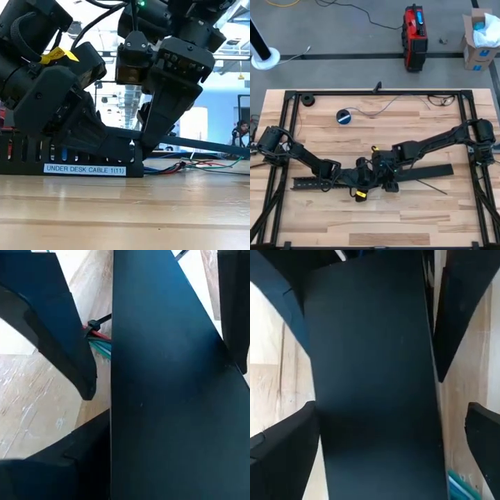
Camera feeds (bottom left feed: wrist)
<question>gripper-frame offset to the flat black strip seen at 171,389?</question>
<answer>Roughly 0.6 cm left, 2.3 cm up and 2.1 cm back.</answer>
